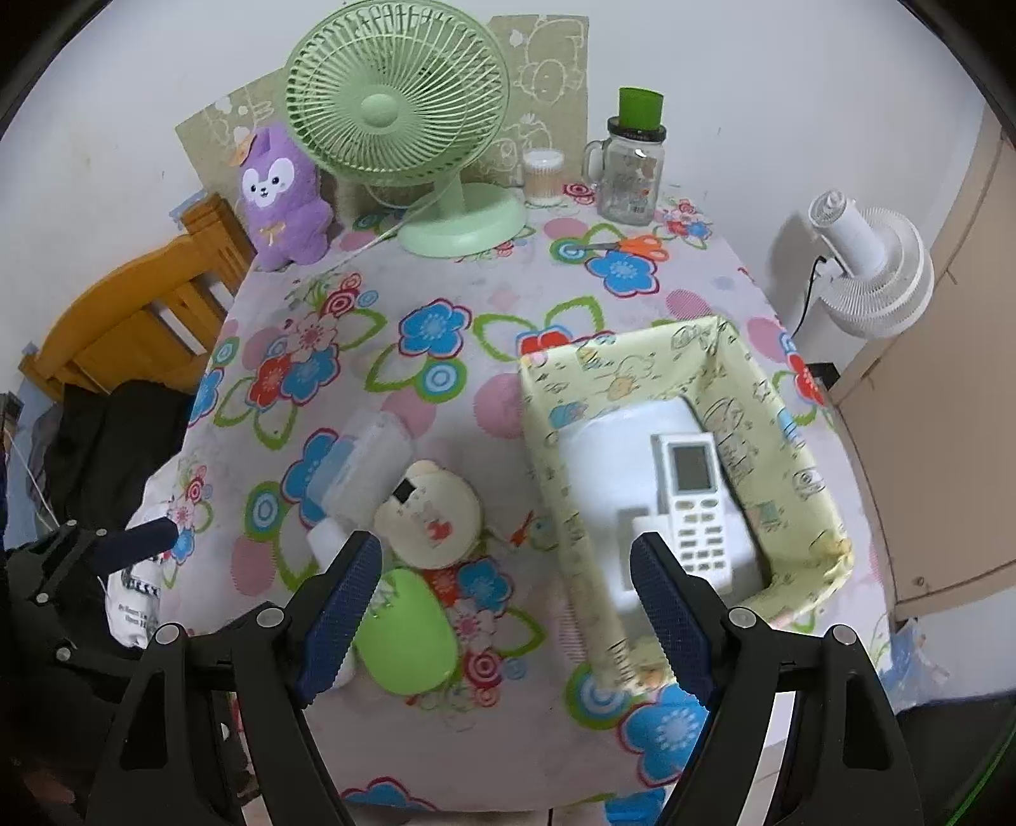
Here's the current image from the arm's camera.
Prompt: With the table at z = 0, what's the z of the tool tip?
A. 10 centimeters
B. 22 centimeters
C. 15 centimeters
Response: C

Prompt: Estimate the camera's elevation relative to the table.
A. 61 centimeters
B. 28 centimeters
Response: B

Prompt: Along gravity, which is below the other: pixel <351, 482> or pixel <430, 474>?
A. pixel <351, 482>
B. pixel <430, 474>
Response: B

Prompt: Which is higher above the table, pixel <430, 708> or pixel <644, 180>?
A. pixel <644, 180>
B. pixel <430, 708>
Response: A

